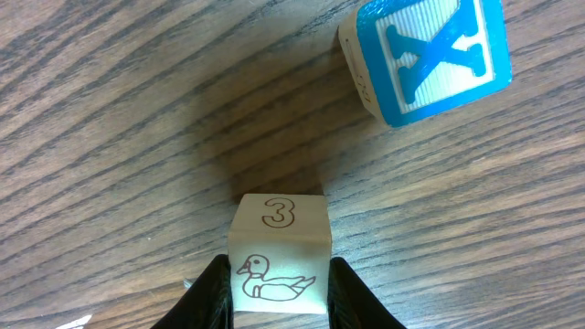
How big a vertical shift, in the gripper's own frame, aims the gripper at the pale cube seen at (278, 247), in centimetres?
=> The pale cube seen at (278, 247) is 1.4 centimeters up.
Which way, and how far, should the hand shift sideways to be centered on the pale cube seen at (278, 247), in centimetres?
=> Close to 0.3 centimeters to the left.
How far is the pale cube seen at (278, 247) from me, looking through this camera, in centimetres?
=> 8.5 centimeters or so.
